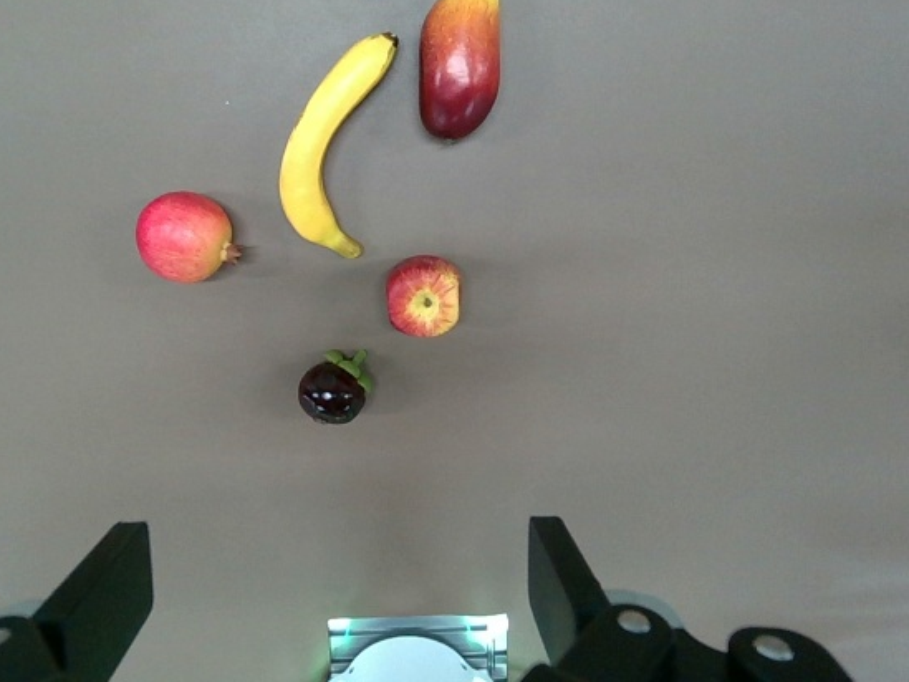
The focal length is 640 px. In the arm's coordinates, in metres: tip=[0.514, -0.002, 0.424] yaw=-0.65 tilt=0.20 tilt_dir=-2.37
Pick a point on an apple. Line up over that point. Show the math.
Apple: pixel (424, 280)
Where the gripper would land: (386, 226)
Gap right in the image ≈ 0.032 m
Gap up in the image ≈ -0.036 m
Image right, in the arm's axes = (cos(yaw), sin(yaw)) = (cos(-0.65), sin(-0.65)) = (0.796, -0.605)
Image up, in the arm's axes = (-sin(yaw), cos(yaw)) = (0.605, 0.796)
Move = gap right × image right + gap up × image up = 0.032 × (0.796, -0.605) + (-0.036) × (0.605, 0.796) = (0.004, -0.048) m
Target = tip + move = (0.514, -0.002) + (0.004, -0.048) = (0.518, -0.050) m
Length of the move = √(0.004² + (-0.048)²) = 0.048 m
Lined up to begin with (within 0.02 m)? 0.048 ≥ 0.02, so no
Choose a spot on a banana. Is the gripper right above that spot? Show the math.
Banana: pixel (366, 62)
Where the gripper would land: (386, 226)
Gap right in the image ≈ -0.013 m
Gap up in the image ≈ 0.138 m
Image right, in the arm's axes = (cos(yaw), sin(yaw)) = (cos(-0.65), sin(-0.65)) = (0.796, -0.605)
Image up, in the arm's axes = (-sin(yaw), cos(yaw)) = (0.605, 0.796)
Move = gap right × image right + gap up × image up = -0.013 × (0.796, -0.605) + 0.138 × (0.605, 0.796) = (0.073, 0.118) m
Target = tip + move = (0.514, -0.002) + (0.073, 0.118) = (0.587, 0.116) m
Length of the move = √(0.073² + 0.118²) = 0.139 m
Lined up (within 0.02 m)? 0.139 ≥ 0.02, so no
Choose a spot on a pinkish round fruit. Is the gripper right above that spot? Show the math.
Pinkish round fruit: pixel (182, 227)
Where the gripper would land: (386, 226)
Gap right in the image ≈ -0.162 m
Gap up in the image ≈ 0.014 m
Image right, in the arm's axes = (cos(yaw), sin(yaw)) = (cos(-0.65), sin(-0.65)) = (0.796, -0.605)
Image up, in the arm's axes = (-sin(yaw), cos(yaw)) = (0.605, 0.796)
Move = gap right × image right + gap up × image up = -0.162 × (0.796, -0.605) + 0.014 × (0.605, 0.796) = (-0.120, 0.109) m
Target = tip + move = (0.514, -0.002) + (-0.120, 0.109) = (0.394, 0.107) m
Length of the move = √((-0.120)² + 0.109²) = 0.162 m
Lined up (within 0.02 m)? 0.162 ≥ 0.02, so no
